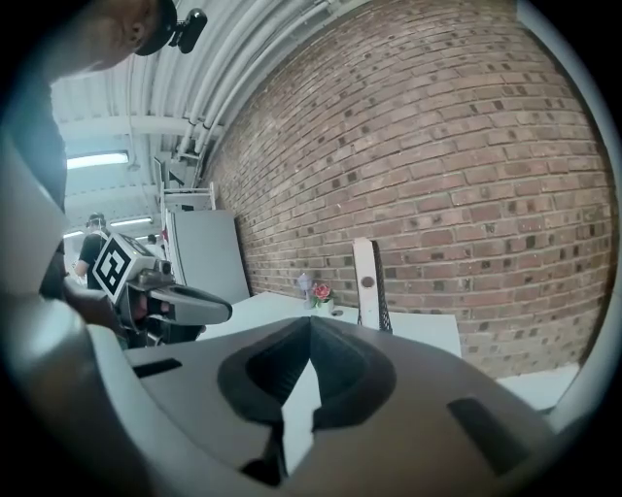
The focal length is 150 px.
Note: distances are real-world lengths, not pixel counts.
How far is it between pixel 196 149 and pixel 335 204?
1956 mm

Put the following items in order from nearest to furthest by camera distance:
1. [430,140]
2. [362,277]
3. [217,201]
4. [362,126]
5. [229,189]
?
[362,277], [430,140], [362,126], [229,189], [217,201]

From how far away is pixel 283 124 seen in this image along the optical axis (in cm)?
74.3

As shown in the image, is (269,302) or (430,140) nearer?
(430,140)

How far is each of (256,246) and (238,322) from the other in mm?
613

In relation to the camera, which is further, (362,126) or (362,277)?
(362,126)

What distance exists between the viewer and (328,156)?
0.609 m

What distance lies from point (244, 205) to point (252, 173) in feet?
0.933

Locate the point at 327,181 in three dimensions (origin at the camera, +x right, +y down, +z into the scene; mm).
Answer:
(76, -304, 639)

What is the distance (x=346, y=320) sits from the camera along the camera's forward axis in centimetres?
55.5

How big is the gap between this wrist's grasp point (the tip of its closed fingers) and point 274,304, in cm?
85.9

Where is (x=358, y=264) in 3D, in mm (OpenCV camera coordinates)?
(99, 36, 294)

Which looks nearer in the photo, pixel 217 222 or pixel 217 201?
pixel 217 222

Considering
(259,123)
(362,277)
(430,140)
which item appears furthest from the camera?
(259,123)

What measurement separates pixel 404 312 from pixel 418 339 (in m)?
0.165

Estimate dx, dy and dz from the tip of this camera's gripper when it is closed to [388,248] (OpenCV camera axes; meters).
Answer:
(0.304, -0.045, 0.416)

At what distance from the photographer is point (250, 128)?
97.4 centimetres

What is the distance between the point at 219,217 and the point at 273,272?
657 millimetres

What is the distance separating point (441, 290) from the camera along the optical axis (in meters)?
0.409

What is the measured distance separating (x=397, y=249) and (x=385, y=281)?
0.138 metres

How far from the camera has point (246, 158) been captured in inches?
41.71

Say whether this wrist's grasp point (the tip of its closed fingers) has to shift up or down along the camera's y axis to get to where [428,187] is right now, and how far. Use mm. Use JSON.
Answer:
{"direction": "up", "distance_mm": 251}

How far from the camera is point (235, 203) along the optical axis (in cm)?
128.3

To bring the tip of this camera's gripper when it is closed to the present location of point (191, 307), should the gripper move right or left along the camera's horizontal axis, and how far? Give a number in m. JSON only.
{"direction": "left", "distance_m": 0.134}

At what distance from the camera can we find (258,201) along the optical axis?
102.4 cm

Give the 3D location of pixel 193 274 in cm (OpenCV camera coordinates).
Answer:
(-85.9, 20.2, 90.7)

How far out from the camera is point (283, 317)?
2.267 feet
